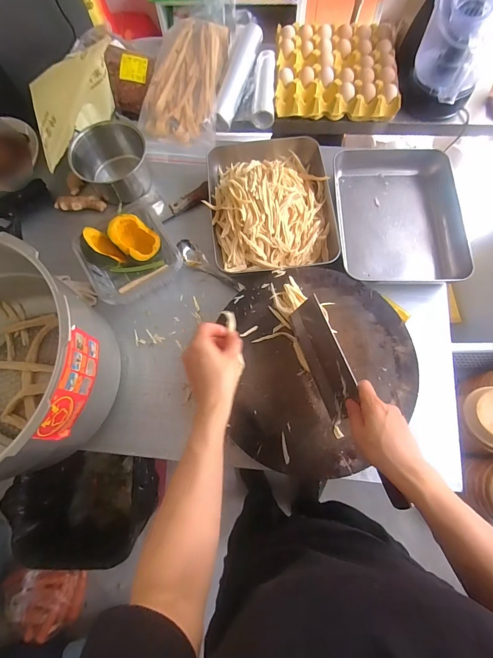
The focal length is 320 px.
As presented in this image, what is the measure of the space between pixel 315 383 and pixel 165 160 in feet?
1.90

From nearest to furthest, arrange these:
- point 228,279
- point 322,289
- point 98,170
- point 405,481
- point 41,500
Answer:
point 405,481 → point 322,289 → point 228,279 → point 98,170 → point 41,500

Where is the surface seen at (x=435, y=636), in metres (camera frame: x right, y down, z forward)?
(0.115, 0.186, 0.194)

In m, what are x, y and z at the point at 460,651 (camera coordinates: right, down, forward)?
(0.125, 0.188, 0.187)

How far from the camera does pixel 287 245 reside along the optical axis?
0.61 meters

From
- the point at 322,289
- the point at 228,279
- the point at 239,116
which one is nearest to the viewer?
the point at 322,289

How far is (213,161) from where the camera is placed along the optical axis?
693mm

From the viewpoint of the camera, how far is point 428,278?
2.010 ft

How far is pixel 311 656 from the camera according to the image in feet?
0.62

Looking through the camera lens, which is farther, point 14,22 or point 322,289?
point 14,22

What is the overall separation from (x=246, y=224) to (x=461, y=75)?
21.59 inches

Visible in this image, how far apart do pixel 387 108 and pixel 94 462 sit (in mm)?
1367

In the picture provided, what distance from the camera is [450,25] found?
2.162 feet

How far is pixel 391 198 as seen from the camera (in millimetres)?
679

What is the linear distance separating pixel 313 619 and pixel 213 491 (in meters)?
0.17

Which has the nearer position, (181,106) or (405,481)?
(405,481)

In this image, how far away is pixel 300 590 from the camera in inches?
9.55

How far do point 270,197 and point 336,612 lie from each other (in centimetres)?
57.6

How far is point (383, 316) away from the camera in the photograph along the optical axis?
1.803ft

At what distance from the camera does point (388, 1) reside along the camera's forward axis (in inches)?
54.85

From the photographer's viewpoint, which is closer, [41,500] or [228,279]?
[228,279]

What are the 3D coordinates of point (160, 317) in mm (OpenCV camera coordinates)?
(-167, -22, 625)

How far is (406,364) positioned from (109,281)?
57.0 centimetres
